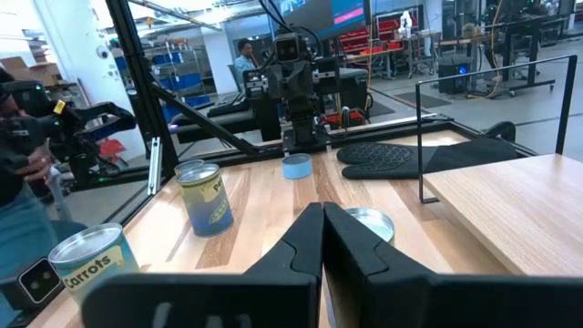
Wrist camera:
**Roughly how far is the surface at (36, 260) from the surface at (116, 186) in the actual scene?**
43.5 centimetres.

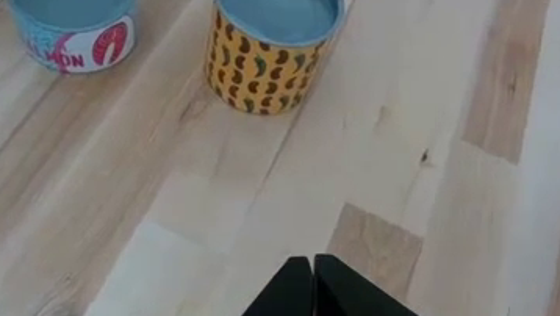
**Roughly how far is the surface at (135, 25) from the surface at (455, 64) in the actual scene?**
20.6 centimetres.

